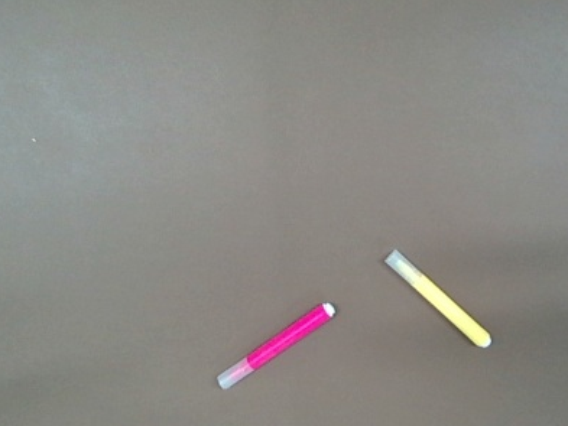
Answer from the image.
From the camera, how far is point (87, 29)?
522 millimeters
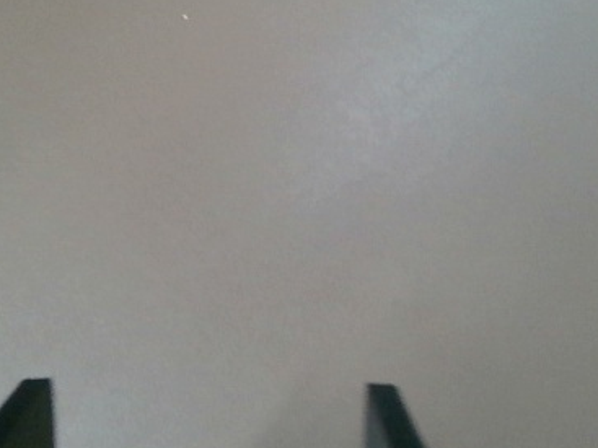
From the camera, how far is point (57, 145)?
367 millimeters
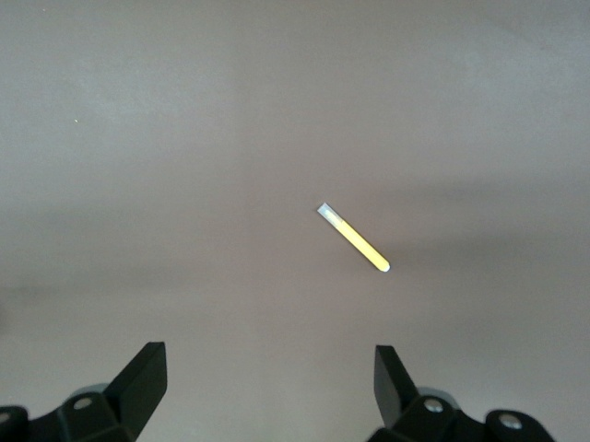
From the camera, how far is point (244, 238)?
506 millimeters
